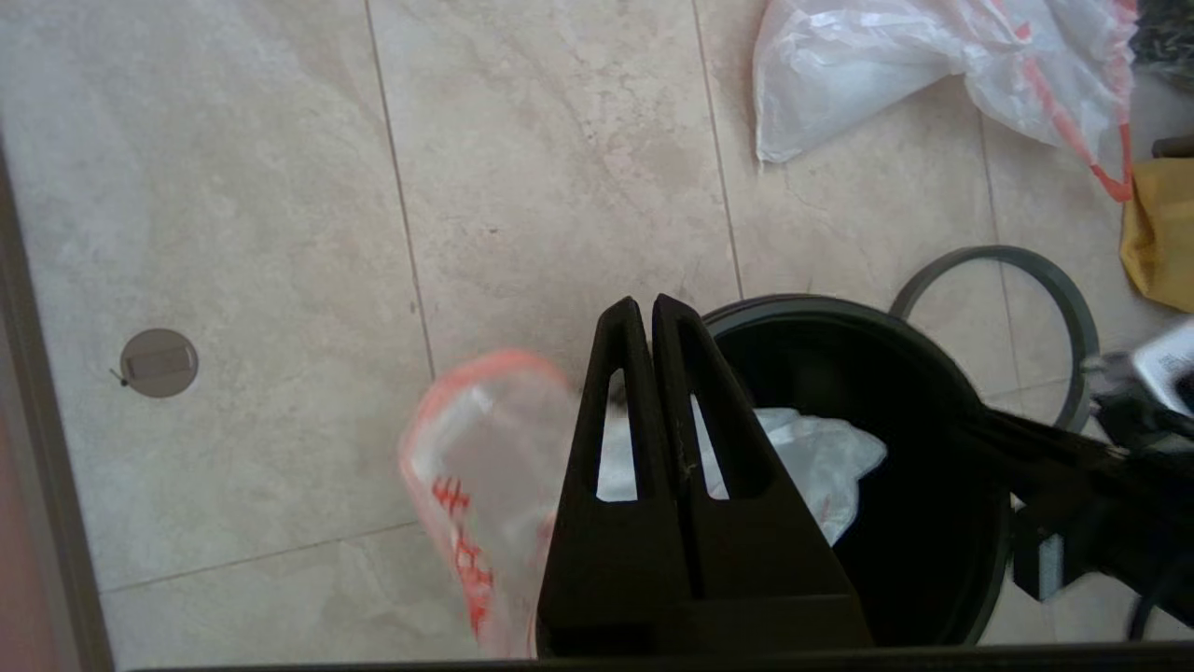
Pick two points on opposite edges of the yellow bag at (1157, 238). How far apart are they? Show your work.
True size ≈ 15.8 cm
Edge pixels: (1157, 160), (1157, 300)
Apparent size = 300 − 160 = 140 px
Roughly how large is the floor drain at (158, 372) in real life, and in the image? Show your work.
True size ≈ 6.0 cm
Edge pixels: (157, 398), (161, 329)
Apparent size = √((161 − 157)² + (398 − 329)²) = 69 px
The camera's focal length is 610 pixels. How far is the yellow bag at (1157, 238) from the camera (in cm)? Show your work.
Distance = focal length × true size / apparent size = 610 × 15.8 / 140 = 68.8 cm
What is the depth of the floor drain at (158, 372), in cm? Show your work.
Distance = focal length × true size / apparent size = 610 × 6.0 / 69 = 53.0 cm
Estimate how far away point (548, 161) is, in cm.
56.9
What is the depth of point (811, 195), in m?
0.633
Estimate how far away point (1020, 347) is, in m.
0.690
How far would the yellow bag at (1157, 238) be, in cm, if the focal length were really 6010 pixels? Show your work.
Distance = focal length × true size / apparent size = 6010 × 15.8 / 140 = 678.3 cm
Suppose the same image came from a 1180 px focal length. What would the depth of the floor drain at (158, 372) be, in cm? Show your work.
Distance = focal length × true size / apparent size = 1180 × 6.0 / 69 = 102.6 cm
